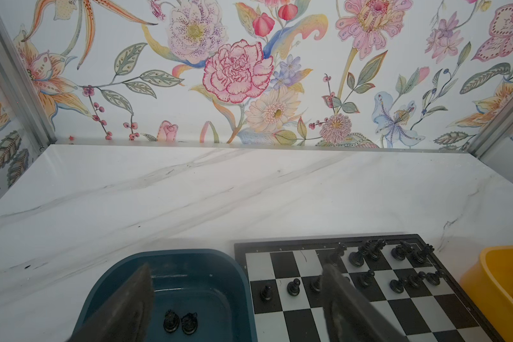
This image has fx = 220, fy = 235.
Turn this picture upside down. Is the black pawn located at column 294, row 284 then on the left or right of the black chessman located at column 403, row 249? right
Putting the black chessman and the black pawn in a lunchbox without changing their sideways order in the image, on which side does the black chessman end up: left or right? right
